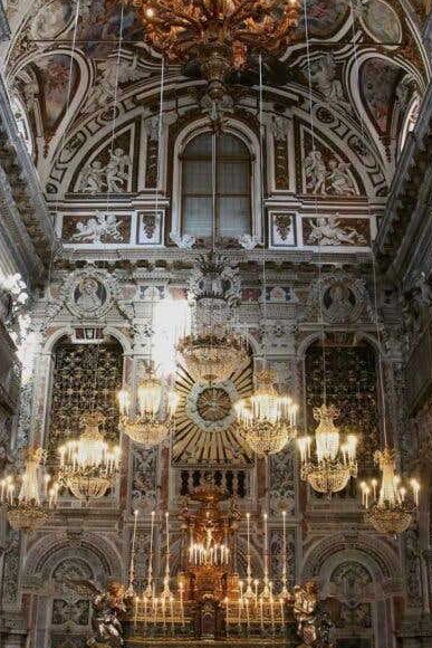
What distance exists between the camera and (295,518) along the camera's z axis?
17026mm

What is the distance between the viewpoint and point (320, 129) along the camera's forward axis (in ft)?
63.9

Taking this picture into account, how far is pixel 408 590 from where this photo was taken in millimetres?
16248

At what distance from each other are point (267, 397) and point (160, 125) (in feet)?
28.9

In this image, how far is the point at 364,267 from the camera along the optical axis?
18.6m

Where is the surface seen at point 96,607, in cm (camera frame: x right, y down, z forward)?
(-178, 421, 1507)

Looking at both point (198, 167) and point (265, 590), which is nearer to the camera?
point (265, 590)

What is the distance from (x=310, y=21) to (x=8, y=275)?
22.5ft

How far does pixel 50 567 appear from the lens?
16.9 metres

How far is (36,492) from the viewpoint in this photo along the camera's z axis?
12.0m

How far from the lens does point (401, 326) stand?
18128mm

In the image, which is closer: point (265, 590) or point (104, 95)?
point (265, 590)

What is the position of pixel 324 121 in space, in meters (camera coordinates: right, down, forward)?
(2.13, -3.98, 19.43)

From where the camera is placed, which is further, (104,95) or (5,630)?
(104,95)

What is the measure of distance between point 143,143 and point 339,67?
4.12 metres

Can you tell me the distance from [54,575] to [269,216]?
7641 mm

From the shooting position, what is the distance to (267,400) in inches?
485

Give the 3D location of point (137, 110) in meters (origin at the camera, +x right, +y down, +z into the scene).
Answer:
(-1.54, -4.22, 19.53)

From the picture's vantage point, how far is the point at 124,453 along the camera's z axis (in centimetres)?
1755

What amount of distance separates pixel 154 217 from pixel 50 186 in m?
2.09

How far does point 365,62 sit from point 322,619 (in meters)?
9.51
